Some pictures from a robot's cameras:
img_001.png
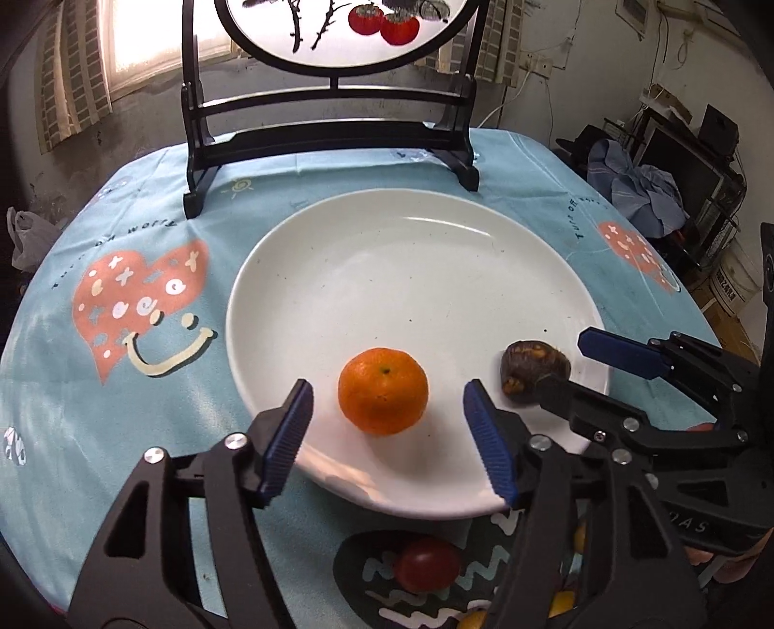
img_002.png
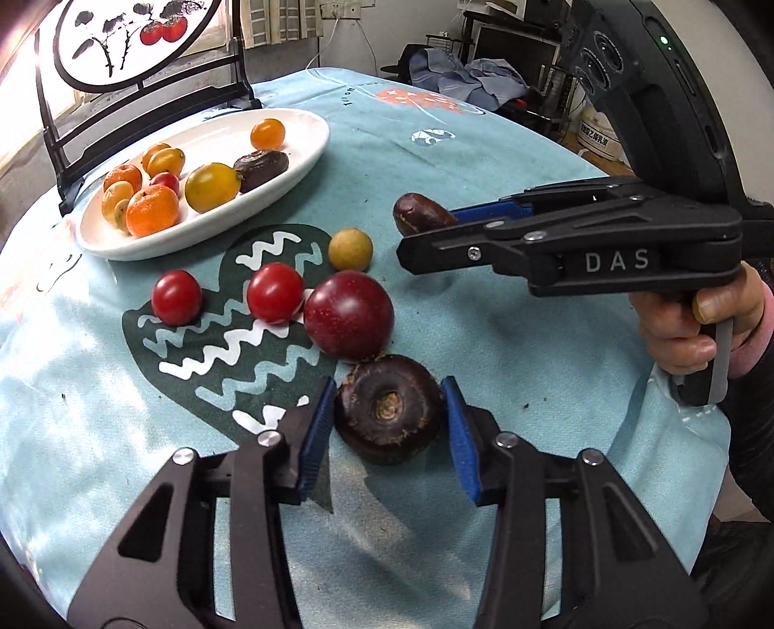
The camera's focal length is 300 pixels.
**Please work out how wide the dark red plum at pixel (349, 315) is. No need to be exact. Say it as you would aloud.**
thirty-eight millimetres

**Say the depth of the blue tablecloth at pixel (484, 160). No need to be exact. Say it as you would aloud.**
two hundred forty-nine millimetres

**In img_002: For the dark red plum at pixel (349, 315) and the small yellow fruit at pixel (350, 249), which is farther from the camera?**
the small yellow fruit

